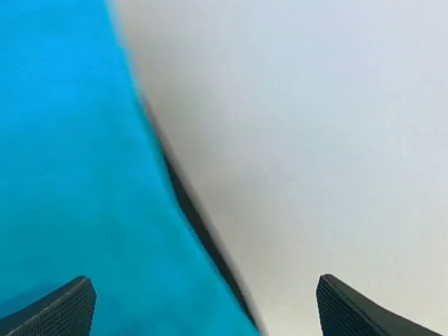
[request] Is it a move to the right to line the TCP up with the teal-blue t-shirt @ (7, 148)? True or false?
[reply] False
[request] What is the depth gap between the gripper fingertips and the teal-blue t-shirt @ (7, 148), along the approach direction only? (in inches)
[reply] About 1.8 in, forward only.
